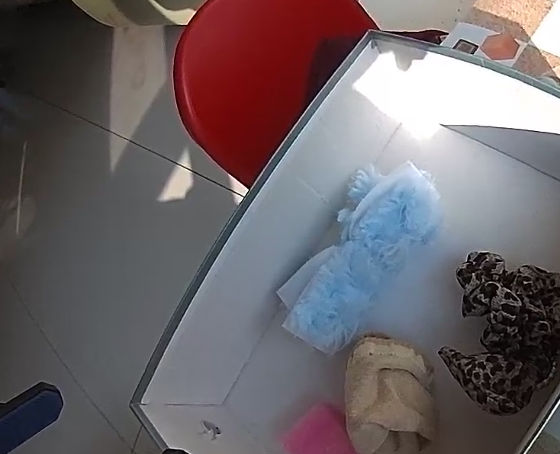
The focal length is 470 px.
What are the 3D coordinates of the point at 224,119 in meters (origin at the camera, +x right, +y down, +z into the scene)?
(-0.080, -0.149, 0.636)

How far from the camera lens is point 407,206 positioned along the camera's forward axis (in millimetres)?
291

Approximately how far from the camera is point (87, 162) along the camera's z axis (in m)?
1.669

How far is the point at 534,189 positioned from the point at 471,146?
58mm

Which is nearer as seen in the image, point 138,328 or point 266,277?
point 266,277

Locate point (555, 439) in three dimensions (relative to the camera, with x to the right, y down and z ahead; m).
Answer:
(0.167, 0.129, 0.231)

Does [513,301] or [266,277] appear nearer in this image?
[513,301]

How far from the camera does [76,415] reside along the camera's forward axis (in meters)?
1.320

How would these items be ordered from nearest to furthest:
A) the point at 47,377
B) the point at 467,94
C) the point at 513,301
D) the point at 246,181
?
1. the point at 513,301
2. the point at 467,94
3. the point at 246,181
4. the point at 47,377

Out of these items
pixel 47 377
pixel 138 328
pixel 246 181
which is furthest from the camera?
pixel 47 377

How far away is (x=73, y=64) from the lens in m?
2.092

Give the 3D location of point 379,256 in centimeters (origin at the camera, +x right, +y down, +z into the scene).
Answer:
(6.3, 1.8, 29.2)

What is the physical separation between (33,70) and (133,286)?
75.64 inches

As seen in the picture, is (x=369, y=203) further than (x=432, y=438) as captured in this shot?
Yes

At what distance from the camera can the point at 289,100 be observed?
0.691 m

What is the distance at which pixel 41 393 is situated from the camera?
0.167 m

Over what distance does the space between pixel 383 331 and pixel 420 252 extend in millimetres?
61

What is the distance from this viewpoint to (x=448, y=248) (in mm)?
306

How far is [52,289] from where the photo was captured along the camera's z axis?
5.124 ft

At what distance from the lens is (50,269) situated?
1602mm

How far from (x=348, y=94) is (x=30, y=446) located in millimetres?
1743

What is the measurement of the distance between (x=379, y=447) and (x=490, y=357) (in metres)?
0.082

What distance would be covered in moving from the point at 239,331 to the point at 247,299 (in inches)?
1.06
